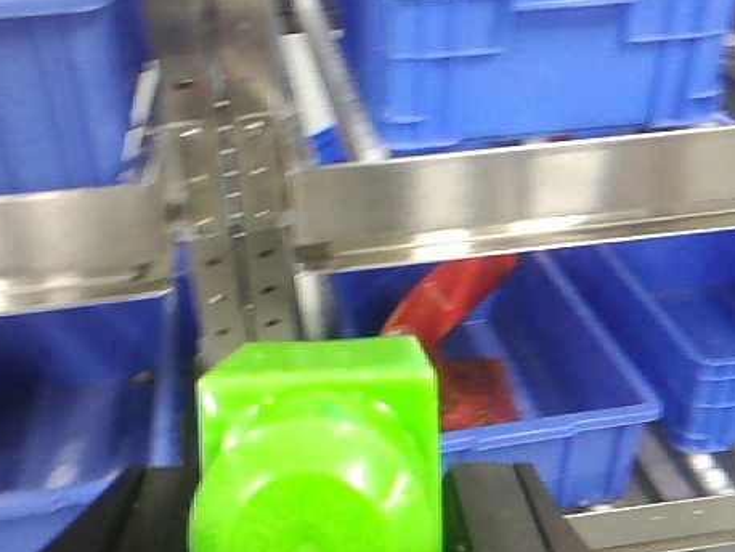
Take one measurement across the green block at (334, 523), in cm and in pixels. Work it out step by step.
Real size ≈ 3.1 cm
Edge pixels: (190, 523), (442, 523)
Size in pixels = 442 - 190 = 252 px
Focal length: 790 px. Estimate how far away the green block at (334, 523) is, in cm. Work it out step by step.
Depth = focal length * real size / size in pixels = 790 * 3.1 / 252 = 9.7 cm
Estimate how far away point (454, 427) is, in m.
1.20
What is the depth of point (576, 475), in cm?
100.6
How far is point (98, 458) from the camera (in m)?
1.21
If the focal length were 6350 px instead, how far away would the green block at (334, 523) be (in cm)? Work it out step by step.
Depth = focal length * real size / size in pixels = 6350 * 3.1 / 252 = 78.1 cm
